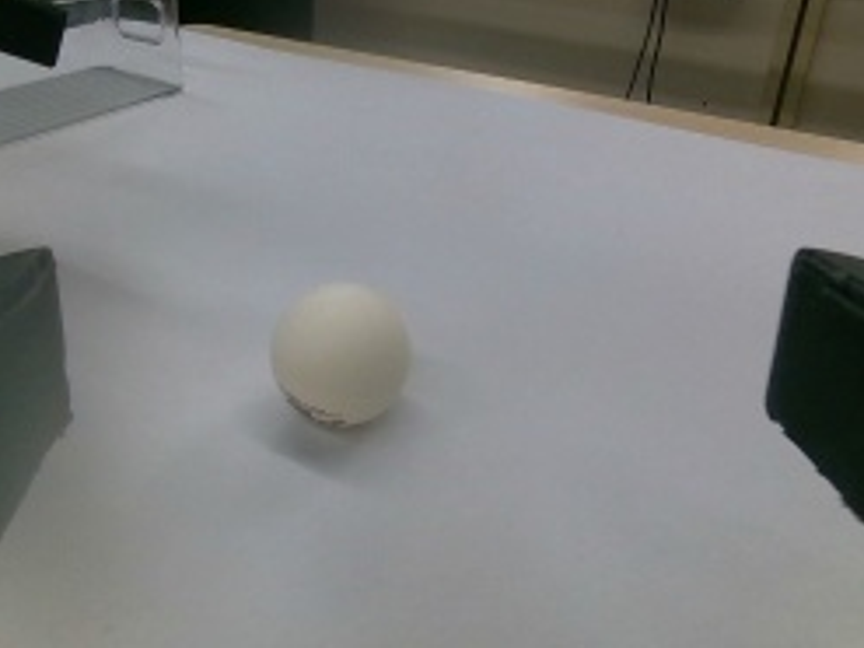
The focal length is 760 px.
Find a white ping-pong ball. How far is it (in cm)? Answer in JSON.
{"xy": [344, 352], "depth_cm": 20.0}
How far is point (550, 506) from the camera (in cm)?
19.3
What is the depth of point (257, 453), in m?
0.211
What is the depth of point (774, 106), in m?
1.420
